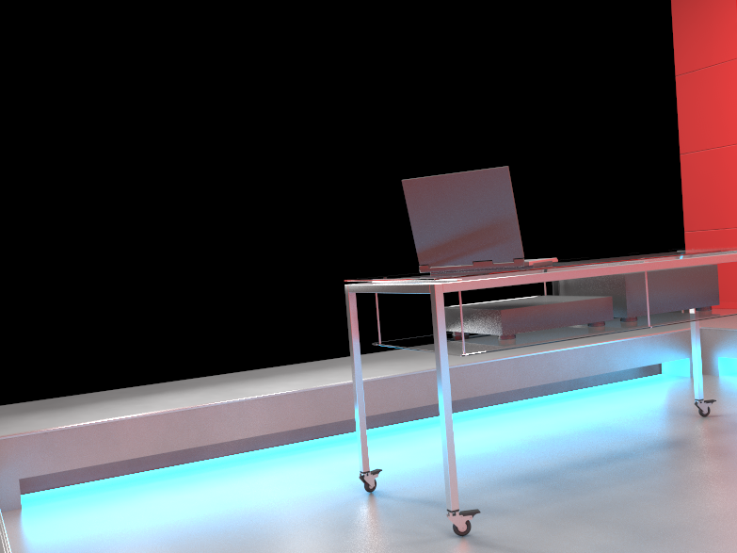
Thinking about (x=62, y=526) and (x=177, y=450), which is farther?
(x=177, y=450)

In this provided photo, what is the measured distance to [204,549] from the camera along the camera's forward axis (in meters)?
2.27

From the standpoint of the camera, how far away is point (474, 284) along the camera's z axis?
2218 mm

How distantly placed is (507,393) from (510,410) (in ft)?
0.65

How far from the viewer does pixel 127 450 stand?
3.00m

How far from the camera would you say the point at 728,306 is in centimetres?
294

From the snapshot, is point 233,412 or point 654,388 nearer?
point 233,412

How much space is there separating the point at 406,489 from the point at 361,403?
0.32 m

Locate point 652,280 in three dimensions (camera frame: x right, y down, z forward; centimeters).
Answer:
(93, 1, 272)

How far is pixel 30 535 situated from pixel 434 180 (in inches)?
63.4

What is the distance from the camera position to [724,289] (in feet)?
16.8

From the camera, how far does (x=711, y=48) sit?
16.7 feet

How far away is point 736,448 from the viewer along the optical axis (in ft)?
9.27

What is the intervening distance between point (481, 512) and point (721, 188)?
11.5ft

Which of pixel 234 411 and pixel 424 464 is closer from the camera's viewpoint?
pixel 424 464

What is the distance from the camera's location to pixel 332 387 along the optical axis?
3367 millimetres

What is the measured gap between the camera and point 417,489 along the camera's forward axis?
2667mm

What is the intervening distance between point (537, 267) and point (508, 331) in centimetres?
21

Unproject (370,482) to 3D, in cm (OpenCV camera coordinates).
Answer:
(1, 66, 266)

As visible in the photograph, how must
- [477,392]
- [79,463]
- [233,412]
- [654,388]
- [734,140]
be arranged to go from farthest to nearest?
[734,140] → [654,388] → [477,392] → [233,412] → [79,463]

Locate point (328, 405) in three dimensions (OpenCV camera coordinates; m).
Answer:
(-0.16, 0.52, 3.36)

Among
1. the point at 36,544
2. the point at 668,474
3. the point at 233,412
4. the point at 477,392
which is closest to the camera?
the point at 36,544

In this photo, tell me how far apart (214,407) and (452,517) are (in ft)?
4.14
